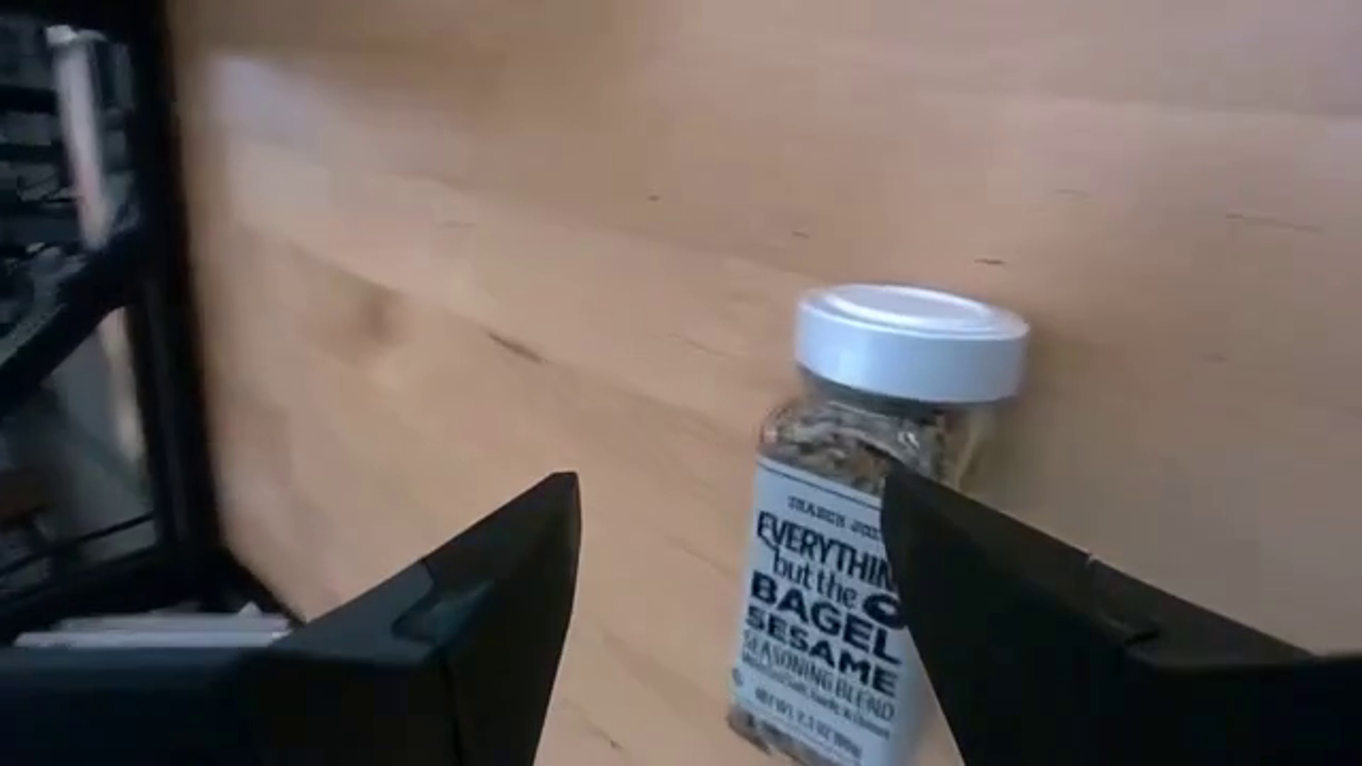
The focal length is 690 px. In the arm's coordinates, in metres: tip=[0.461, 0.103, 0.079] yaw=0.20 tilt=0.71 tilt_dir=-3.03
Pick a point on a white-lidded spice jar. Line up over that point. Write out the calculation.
White-lidded spice jar: at (909, 352)
Spot straight below the gripper: (852, 441)
Gap right in the picture ≈ 0.009 m
Gap up in the picture ≈ 0.019 m
Picture right, in the arm's axes = (cos(yaw), sin(yaw)) = (cos(0.20), sin(0.20)) = (0.980, 0.199)
Picture up, in the arm's axes = (-sin(yaw), cos(yaw)) = (-0.199, 0.980)
Move = gap right × picture right + gap up × picture up = 0.009 × (0.980, 0.199) + 0.019 × (-0.199, 0.980) = (0.005, 0.020) m
Goal = tip + move = (0.461, 0.103) + (0.005, 0.020) = (0.466, 0.123) m
Distance to move = √(0.005² + 0.020²) = 0.021 m
Lined up before the move (within 0.02 m)? 0.021 ≥ 0.02, so no
